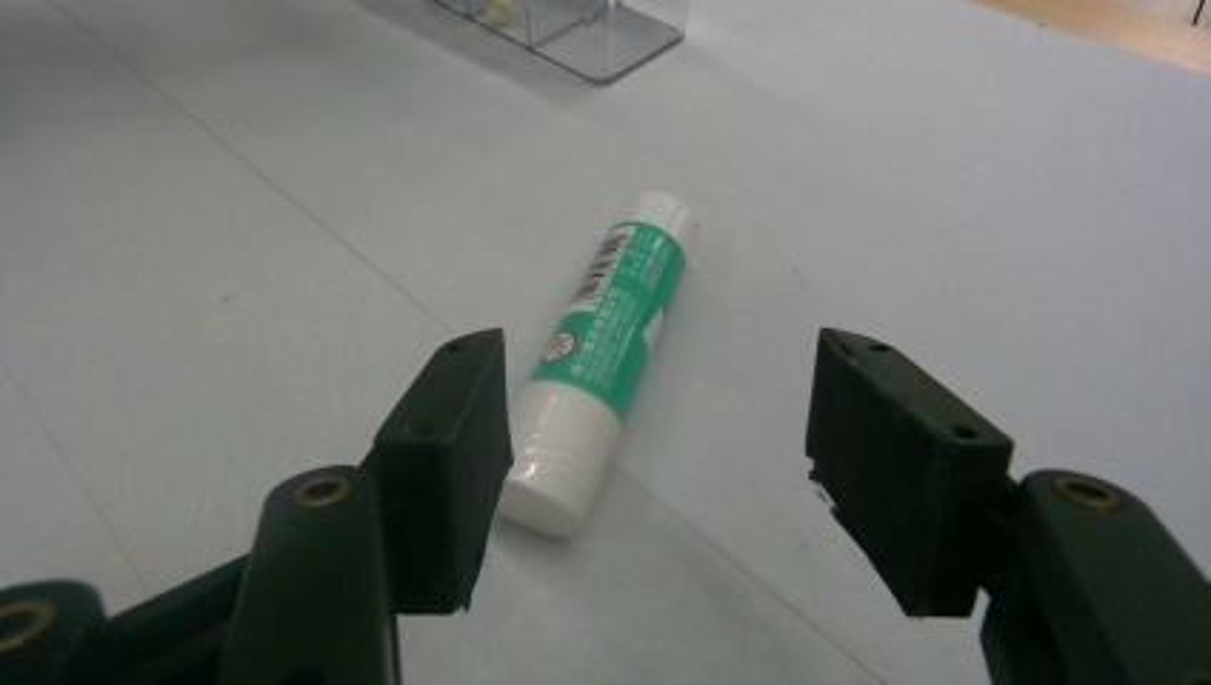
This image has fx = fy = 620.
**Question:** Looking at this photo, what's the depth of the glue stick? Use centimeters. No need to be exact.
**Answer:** 14

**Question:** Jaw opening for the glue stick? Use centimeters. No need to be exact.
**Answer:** 2

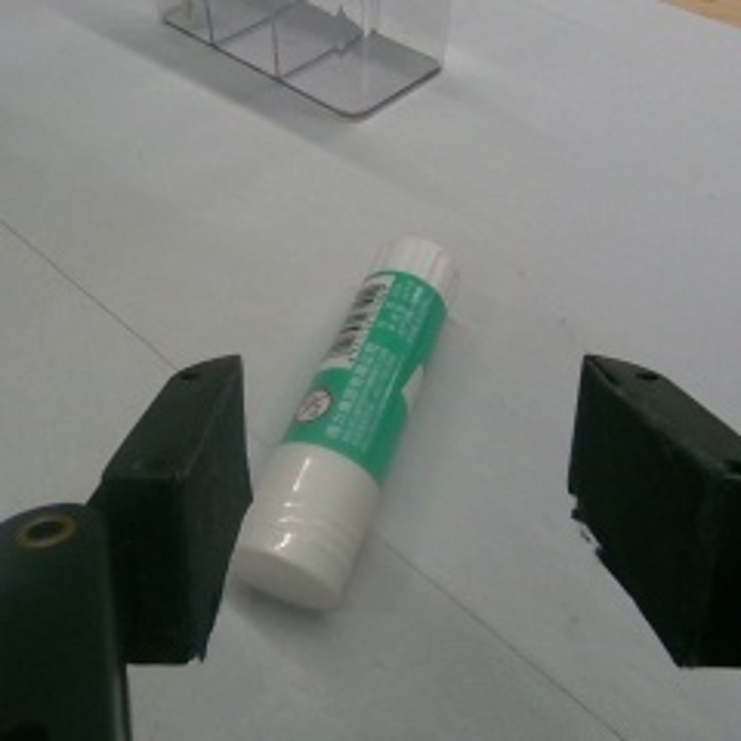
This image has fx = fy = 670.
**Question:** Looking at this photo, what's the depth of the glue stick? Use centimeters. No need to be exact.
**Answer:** 14

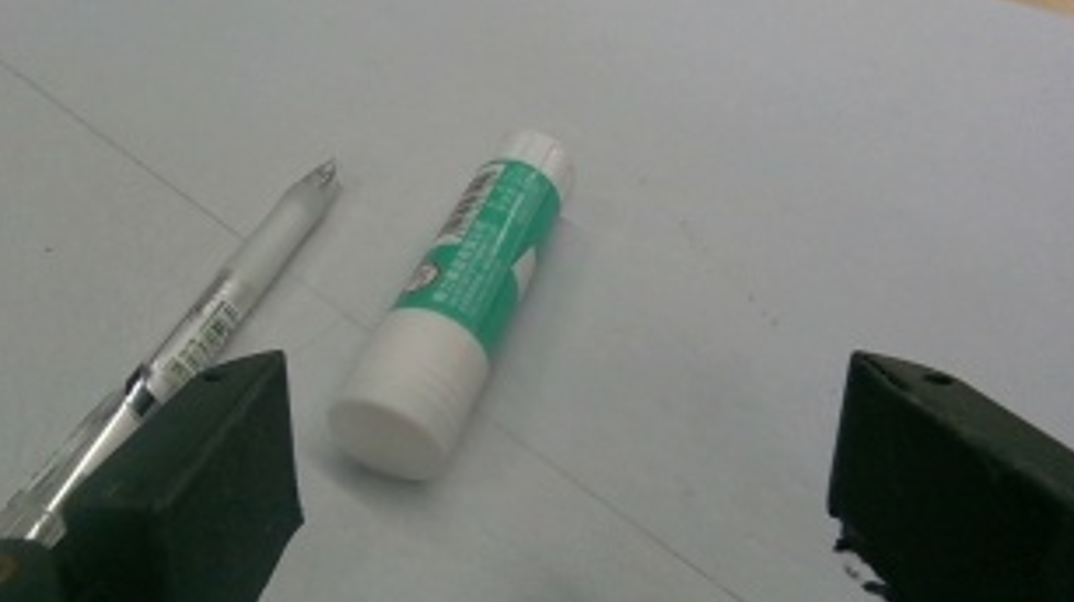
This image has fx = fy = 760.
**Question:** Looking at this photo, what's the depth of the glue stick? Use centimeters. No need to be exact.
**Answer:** 15

